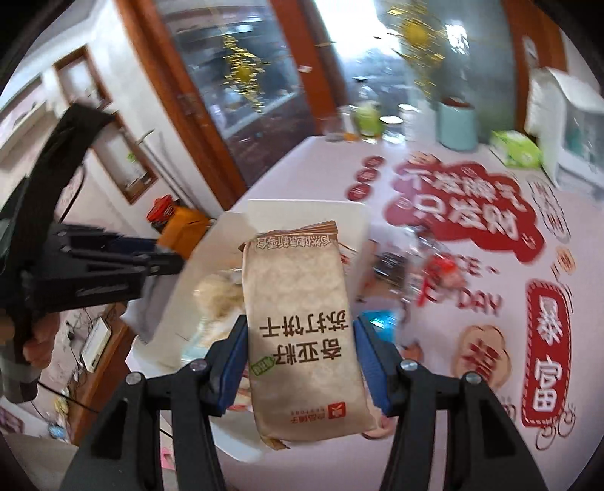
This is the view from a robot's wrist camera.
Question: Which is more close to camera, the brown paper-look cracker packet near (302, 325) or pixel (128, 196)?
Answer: brown paper-look cracker packet near (302, 325)

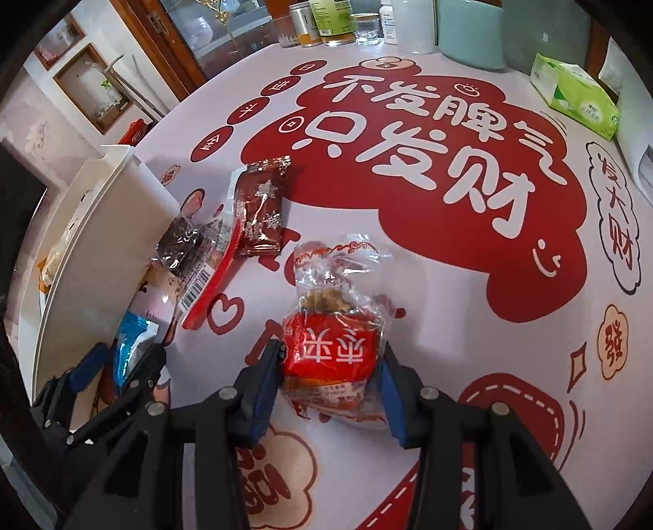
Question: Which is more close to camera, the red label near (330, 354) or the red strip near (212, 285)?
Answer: red label

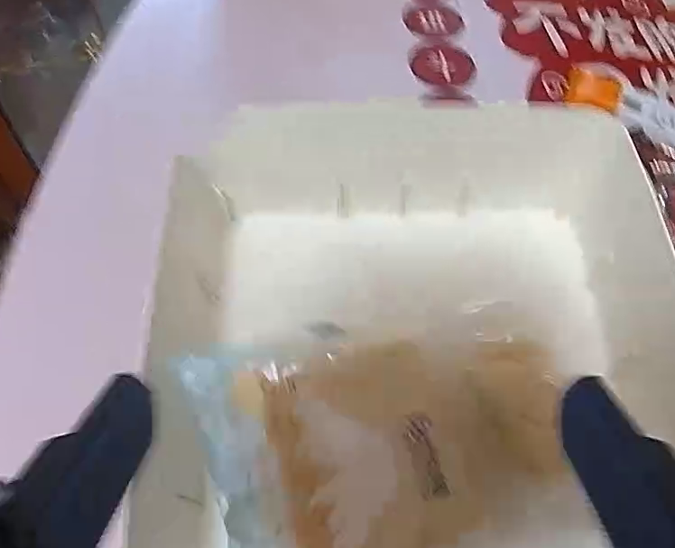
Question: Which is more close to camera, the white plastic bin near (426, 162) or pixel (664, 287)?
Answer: pixel (664, 287)

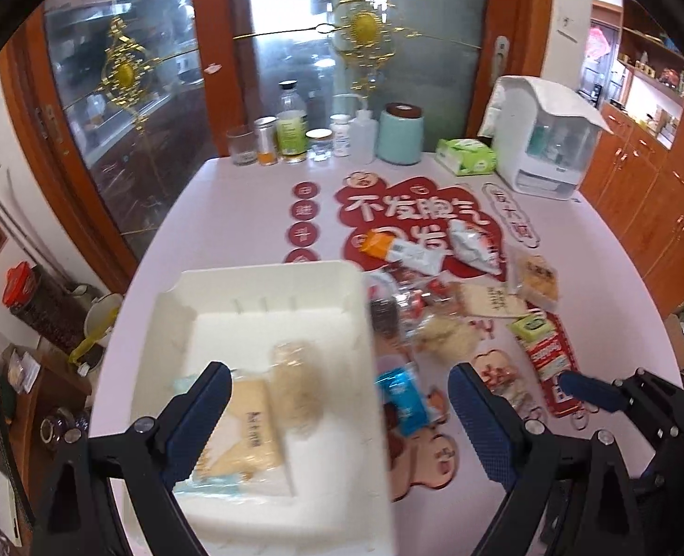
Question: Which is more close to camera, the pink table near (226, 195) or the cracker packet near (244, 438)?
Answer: cracker packet

